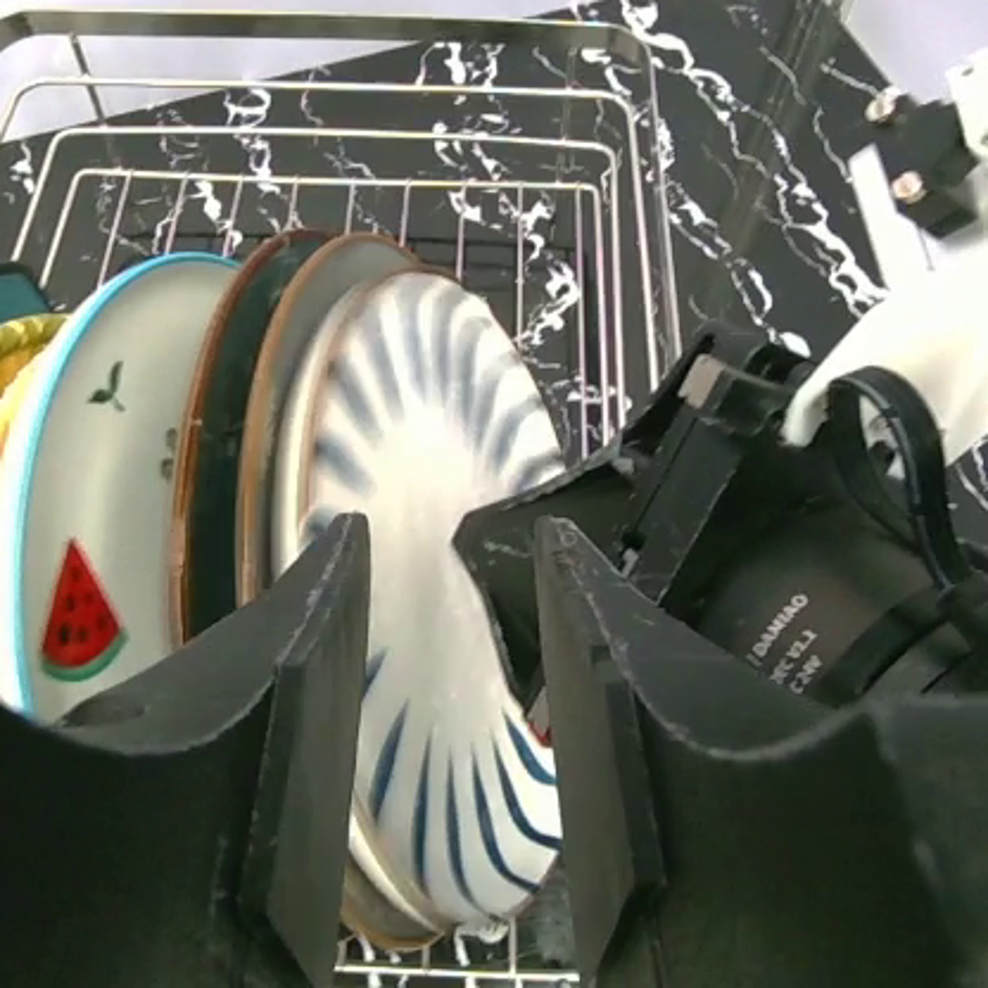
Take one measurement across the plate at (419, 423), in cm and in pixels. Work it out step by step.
Physical size ≈ 18.0 cm
Edges: (415, 889), (419, 271)
Apparent size = √((419 - 415)² + (889 - 271)²) = 618 px
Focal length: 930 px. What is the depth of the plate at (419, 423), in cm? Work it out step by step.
Distance = focal length × physical size / apparent size = 930 × 18.0 / 618 = 27.1 cm
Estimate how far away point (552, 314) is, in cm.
48.3
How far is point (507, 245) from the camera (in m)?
0.504
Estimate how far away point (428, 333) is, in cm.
30.2
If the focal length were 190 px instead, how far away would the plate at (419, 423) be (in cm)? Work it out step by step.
Distance = focal length × physical size / apparent size = 190 × 18.0 / 618 = 5.5 cm
